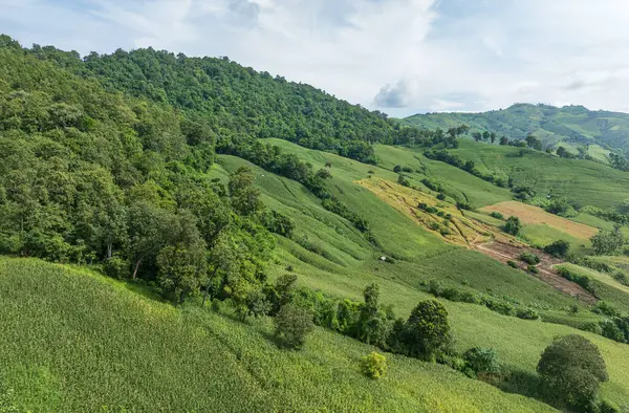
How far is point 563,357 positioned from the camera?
183 ft

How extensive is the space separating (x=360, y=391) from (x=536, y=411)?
96.0 ft

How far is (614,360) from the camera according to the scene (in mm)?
72125

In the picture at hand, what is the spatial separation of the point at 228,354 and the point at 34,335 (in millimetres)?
19356

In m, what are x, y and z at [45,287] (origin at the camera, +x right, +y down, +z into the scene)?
(-31.72, 9.58, 41.50)

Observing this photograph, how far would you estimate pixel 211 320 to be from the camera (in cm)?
4669

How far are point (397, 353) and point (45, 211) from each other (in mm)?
56261

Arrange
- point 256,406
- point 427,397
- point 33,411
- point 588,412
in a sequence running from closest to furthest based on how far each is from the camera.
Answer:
1. point 33,411
2. point 256,406
3. point 427,397
4. point 588,412

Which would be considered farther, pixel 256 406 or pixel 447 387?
pixel 447 387

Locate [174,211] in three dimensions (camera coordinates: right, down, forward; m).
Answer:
(-26.21, 0.88, 65.88)

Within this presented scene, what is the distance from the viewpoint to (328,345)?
5116cm

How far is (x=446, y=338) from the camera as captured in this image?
185 ft

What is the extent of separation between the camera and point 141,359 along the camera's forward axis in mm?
36812

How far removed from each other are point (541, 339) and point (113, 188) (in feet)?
298

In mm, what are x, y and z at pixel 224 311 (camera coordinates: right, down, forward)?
(-13281, 15611, 52125)

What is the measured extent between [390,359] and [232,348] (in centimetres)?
2531

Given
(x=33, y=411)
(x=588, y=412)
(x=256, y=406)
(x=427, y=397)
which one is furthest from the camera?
(x=588, y=412)

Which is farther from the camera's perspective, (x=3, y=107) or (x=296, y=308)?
(x=3, y=107)

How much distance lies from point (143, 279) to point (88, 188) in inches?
670

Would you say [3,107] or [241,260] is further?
[3,107]

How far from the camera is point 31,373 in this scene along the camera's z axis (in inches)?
1238

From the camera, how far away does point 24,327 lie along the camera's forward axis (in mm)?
35781

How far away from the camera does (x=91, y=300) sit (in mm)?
42000
